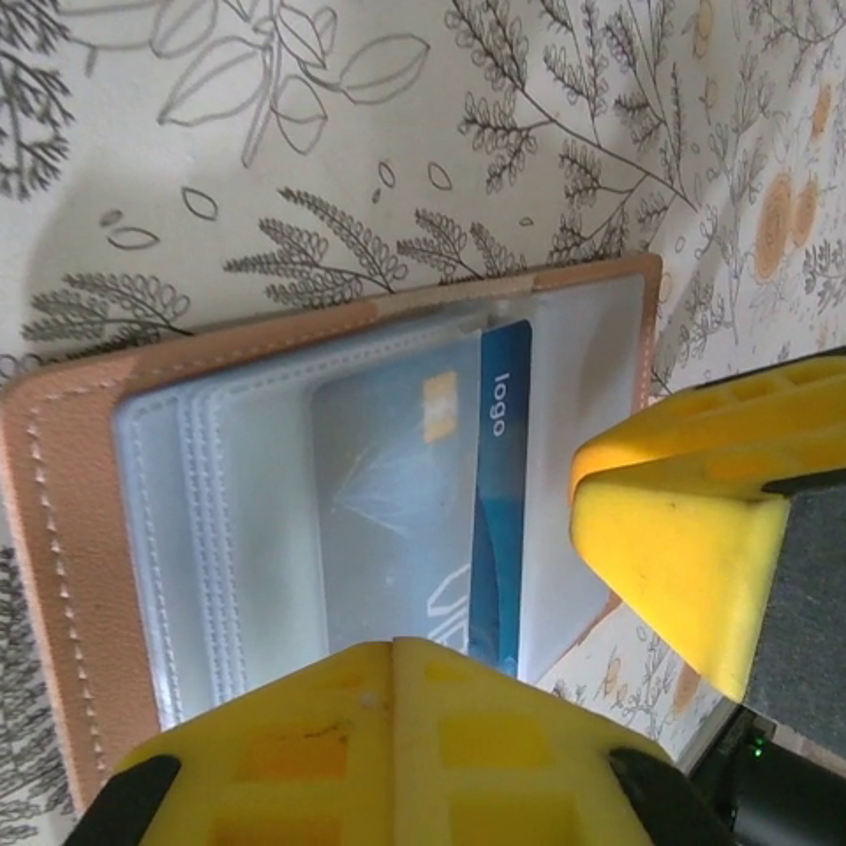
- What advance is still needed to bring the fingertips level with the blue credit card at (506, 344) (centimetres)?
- Close to 6.1 cm.
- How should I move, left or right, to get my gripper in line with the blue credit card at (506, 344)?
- My answer: right.
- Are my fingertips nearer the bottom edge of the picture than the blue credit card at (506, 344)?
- Yes.
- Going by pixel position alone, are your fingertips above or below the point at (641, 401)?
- The fingertips appear below the point at (641, 401) in the image.
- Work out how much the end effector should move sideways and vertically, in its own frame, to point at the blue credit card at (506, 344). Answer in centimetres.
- The gripper should go 2.3 cm to the right and 2.6 cm up.
